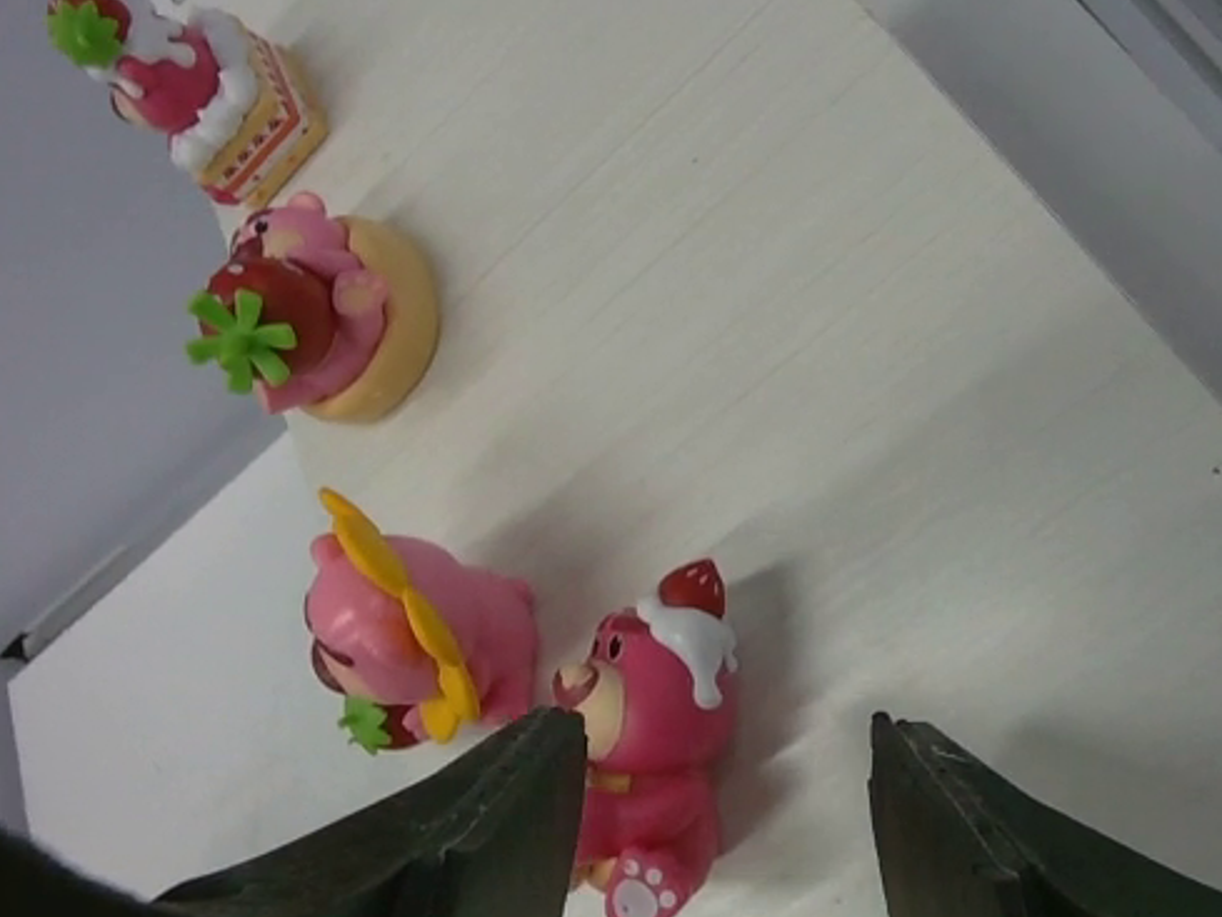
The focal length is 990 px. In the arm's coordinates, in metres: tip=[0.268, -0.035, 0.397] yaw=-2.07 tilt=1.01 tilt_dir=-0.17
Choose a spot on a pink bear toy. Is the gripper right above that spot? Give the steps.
Pink bear toy: pixel (653, 690)
Spot straight below the gripper: (819, 561)
Gap right in the picture ~ -0.018 m
Gap up in the picture ~ -0.021 m
Picture right, in the arm's axes = (cos(yaw), sin(yaw)) = (cos(-2.07), sin(-2.07)) = (-0.479, -0.878)
Picture up, in the arm's axes = (-sin(yaw), cos(yaw)) = (0.878, -0.479)
Move = gap right * picture right + gap up * picture up = -0.018 * (-0.479, -0.878) + (-0.021) * (0.878, -0.479) = (-0.010, 0.026) m
Target = tip + move = (0.268, -0.035) + (-0.010, 0.026) = (0.258, -0.009) m
Length of the move = sqrt((-0.010)**2 + 0.026**2) = 0.028 m
Lined up (within 0.02 m)? 0.028 >= 0.02, so no
